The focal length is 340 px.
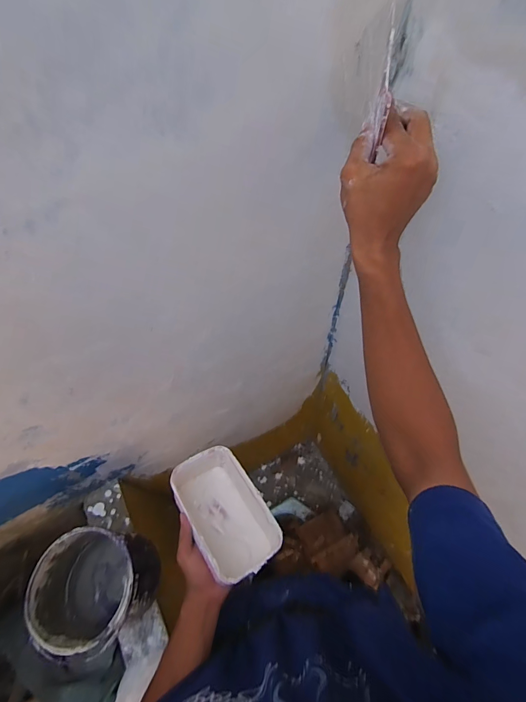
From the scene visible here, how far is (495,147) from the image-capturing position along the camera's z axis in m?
0.315

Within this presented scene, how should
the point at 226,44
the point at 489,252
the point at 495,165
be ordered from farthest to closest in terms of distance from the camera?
the point at 489,252, the point at 495,165, the point at 226,44

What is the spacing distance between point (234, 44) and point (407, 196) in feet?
0.638

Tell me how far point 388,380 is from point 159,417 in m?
0.500

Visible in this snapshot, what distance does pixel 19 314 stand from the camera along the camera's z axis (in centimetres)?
37.6

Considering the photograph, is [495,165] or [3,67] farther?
[495,165]

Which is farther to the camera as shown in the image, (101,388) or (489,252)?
(101,388)

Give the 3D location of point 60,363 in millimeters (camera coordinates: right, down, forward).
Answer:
(-276, 17, 467)

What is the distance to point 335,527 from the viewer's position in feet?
4.552

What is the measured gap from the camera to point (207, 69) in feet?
0.955

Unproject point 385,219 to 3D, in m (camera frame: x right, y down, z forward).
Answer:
(0.110, -0.119, 0.309)

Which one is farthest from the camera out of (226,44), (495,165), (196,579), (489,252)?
(196,579)

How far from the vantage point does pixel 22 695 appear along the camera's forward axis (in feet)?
3.286

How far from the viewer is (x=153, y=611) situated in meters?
0.732

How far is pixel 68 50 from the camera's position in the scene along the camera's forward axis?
0.240m

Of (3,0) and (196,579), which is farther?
(196,579)

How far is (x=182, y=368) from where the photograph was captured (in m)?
0.615

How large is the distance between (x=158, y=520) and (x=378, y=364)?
2.344 ft

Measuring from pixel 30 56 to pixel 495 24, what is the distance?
0.354 meters

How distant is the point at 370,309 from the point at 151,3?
0.976ft

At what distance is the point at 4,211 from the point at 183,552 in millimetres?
491

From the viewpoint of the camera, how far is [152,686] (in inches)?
17.18

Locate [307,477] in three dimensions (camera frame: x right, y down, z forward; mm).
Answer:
(199, 565, 1534)
